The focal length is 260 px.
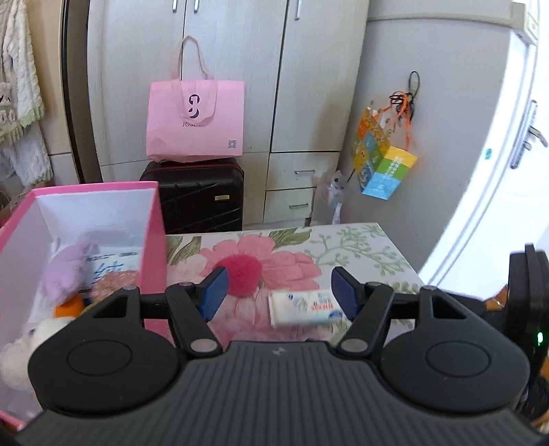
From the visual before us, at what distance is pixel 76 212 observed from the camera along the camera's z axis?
0.27 metres

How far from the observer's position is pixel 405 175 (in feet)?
2.35

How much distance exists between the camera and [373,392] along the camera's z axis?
4.2cm

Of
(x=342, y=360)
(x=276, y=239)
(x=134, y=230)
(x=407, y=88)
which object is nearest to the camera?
(x=342, y=360)

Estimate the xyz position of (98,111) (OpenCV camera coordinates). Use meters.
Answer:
(-0.632, -0.358, 0.698)

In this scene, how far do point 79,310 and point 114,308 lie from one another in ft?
0.69

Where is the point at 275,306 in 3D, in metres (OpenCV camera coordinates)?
(-0.002, 0.107, 0.277)

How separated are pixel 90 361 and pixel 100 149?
99.7 cm

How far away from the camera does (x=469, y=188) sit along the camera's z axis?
1.736 ft

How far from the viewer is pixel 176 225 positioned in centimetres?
81.5

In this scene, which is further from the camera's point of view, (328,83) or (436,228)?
(328,83)

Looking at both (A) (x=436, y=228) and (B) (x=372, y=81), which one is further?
(B) (x=372, y=81)

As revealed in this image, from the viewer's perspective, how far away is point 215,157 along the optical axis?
0.80m

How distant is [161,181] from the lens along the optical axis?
74.5cm

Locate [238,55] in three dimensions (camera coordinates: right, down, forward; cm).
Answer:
(-13.1, -54.4, 76.3)

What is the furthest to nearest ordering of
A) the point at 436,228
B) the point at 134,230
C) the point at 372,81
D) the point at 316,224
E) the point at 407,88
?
the point at 316,224 > the point at 372,81 > the point at 407,88 > the point at 436,228 > the point at 134,230

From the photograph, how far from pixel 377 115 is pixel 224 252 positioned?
0.68m

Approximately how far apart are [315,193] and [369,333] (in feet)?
3.90

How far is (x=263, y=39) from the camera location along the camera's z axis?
2.468 ft

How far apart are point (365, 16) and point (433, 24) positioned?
0.36 metres

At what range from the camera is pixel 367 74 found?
2.989ft

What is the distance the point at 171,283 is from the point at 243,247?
119mm

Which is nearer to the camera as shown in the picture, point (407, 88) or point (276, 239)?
point (276, 239)
